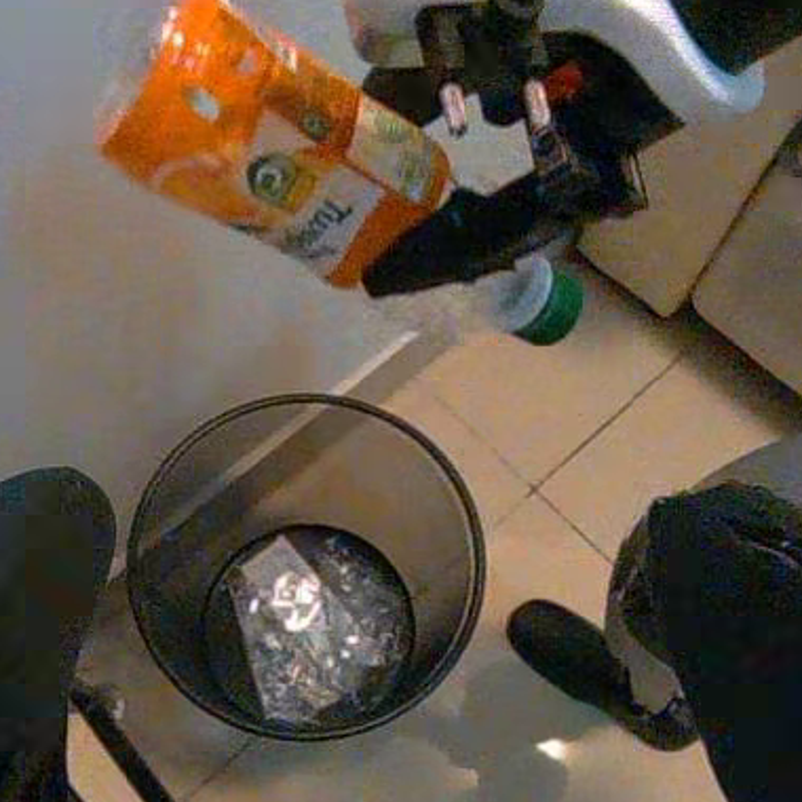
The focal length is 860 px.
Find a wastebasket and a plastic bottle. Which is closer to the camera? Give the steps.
Wastebasket: at (283, 467), depth ≈ 78.5 cm
Plastic bottle: at (233, 125), depth ≈ 22.1 cm
Comparison: 22.1 < 78.5
Closer to the camera: plastic bottle
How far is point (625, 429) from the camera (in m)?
0.905
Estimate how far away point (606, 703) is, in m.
0.770
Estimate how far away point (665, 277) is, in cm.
90.2
